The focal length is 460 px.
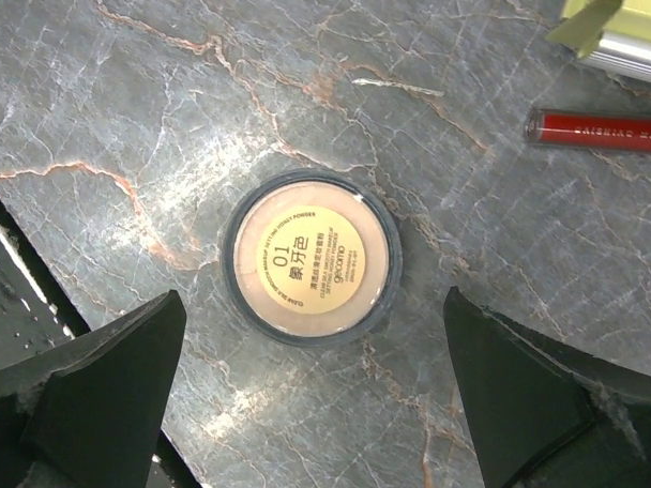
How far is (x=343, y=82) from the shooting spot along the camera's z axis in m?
0.18

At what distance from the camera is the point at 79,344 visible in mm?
98

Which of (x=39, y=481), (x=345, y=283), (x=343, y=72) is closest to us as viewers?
(x=39, y=481)

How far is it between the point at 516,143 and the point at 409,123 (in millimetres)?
41

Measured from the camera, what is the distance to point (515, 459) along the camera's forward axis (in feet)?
0.32

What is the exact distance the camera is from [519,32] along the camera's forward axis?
6.84 inches

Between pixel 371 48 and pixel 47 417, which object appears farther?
pixel 371 48

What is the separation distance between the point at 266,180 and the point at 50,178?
3.56 inches

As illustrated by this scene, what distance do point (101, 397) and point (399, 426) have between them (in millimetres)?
128

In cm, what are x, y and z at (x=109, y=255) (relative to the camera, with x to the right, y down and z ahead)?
(-8.9, 0.5, 18.9)

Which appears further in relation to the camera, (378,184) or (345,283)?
(378,184)

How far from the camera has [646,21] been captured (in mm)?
109

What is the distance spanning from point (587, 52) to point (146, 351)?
13.6 centimetres

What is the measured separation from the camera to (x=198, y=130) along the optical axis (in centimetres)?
18.4

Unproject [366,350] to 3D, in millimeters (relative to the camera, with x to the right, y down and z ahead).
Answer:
(16, 43, 185)

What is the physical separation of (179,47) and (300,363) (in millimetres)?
135

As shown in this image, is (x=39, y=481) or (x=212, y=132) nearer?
(x=39, y=481)

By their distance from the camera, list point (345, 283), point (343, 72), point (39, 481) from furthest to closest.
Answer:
point (343, 72), point (345, 283), point (39, 481)

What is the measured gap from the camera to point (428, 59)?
177mm

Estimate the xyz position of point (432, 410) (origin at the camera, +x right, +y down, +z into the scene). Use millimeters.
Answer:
(43, 67, 185)

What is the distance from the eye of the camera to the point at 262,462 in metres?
0.19

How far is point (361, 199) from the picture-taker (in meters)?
0.16

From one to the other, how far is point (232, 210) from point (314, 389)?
7.9cm
